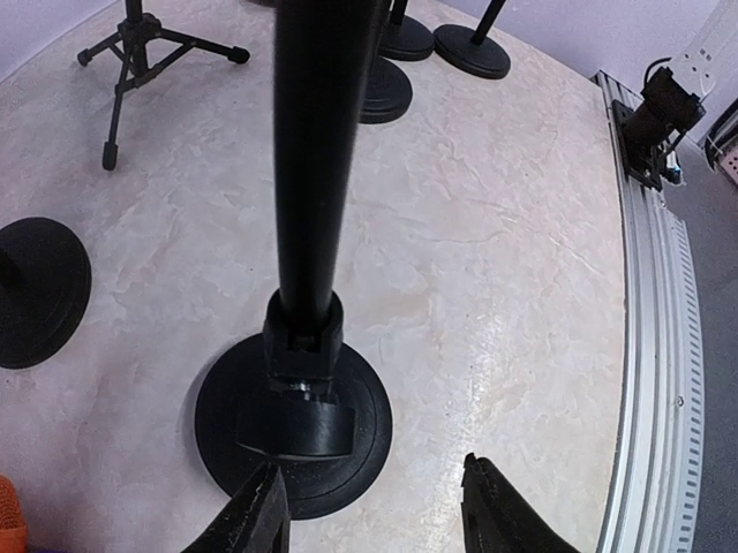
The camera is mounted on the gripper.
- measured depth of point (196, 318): 24cm
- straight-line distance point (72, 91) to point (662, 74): 70cm
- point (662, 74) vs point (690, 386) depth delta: 8cm
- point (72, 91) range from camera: 30cm
